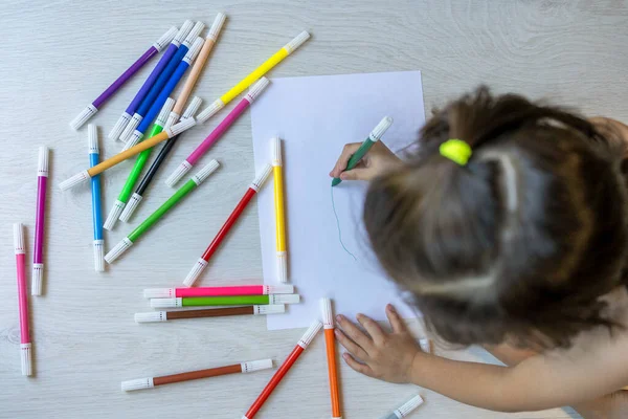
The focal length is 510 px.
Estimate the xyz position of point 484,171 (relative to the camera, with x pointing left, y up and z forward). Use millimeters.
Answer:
(-104, 23, 314)

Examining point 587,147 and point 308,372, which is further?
point 308,372

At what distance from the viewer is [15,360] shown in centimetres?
53

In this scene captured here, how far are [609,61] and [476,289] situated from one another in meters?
0.46

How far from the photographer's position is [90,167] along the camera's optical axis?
0.56 m

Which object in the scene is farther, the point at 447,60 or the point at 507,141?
the point at 447,60

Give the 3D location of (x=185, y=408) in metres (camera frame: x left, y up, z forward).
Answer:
(0.13, -0.21, 0.54)

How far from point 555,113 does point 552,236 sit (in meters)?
0.12

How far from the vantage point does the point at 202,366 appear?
544mm

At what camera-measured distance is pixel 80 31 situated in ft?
1.89

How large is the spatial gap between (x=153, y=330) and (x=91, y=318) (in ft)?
0.21

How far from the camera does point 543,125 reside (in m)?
0.36

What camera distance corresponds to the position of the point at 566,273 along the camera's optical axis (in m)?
0.34

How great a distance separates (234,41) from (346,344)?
0.37 meters

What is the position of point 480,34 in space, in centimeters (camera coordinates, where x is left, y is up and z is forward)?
(-21, 22, 63)

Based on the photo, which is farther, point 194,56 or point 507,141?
point 194,56

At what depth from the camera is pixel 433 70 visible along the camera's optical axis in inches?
24.3

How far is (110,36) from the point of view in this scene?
22.8 inches

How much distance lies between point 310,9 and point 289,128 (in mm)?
148

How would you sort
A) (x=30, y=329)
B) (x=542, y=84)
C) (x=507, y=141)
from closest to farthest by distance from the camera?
1. (x=507, y=141)
2. (x=30, y=329)
3. (x=542, y=84)

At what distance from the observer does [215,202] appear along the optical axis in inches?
22.5

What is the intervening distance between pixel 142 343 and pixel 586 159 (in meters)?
0.45

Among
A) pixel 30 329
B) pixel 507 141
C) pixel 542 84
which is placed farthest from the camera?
pixel 542 84
